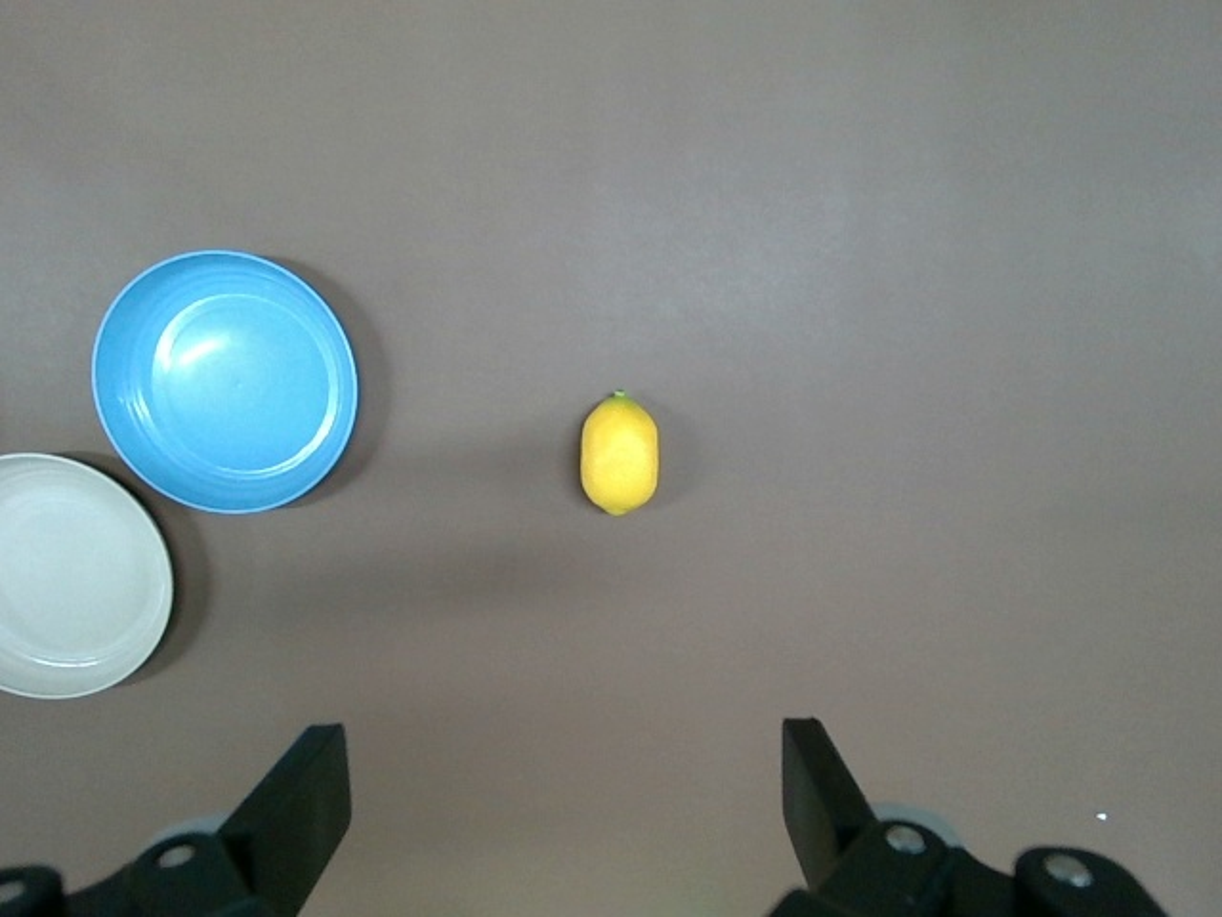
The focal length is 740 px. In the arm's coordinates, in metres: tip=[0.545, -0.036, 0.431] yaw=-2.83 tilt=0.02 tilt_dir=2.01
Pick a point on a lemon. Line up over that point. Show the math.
Lemon: at (617, 430)
Going straight down, the gripper lands at: (593, 470)
Error right in the image ~ 0.019 m
Error up in the image ~ 0.029 m
Image right, in the arm's axes = (cos(yaw), sin(yaw)) = (cos(-2.83), sin(-2.83)) = (-0.952, -0.307)
Image up, in the arm's axes = (-sin(yaw), cos(yaw)) = (0.307, -0.952)
Move = error right * image right + error up * image up = 0.019 * (-0.952, -0.307) + 0.029 * (0.307, -0.952) = (-0.009, -0.033) m
New position = tip + move = (0.545, -0.036) + (-0.009, -0.033) = (0.536, -0.069) m
Distance to move = sqrt((-0.009)**2 + (-0.033)**2) = 0.034 m
Lined up before the move (within 0.02 m)? 0.034 >= 0.02, so no
